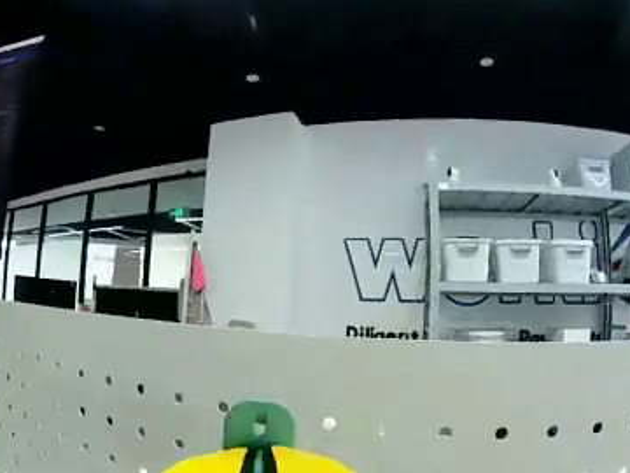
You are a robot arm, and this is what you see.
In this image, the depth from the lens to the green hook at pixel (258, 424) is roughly 11.4 cm.
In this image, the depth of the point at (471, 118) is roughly 269.6 cm.
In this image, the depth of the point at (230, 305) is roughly 265.6 cm.
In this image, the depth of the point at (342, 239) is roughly 271.6 cm.
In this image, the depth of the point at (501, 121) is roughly 260.4 cm.
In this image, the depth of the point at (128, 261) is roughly 375.5 cm.
